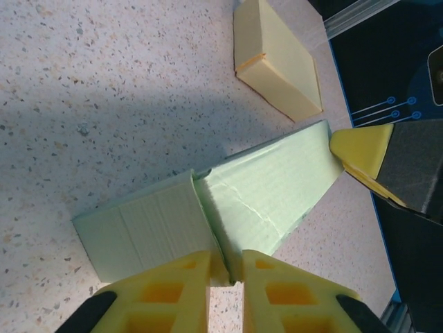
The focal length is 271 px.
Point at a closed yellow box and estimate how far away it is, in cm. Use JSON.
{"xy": [277, 59], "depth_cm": 31.8}
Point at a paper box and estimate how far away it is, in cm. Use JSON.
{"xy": [263, 194], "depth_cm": 10.9}
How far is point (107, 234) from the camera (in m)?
0.130
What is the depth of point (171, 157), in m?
0.215
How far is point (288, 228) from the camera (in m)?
0.117
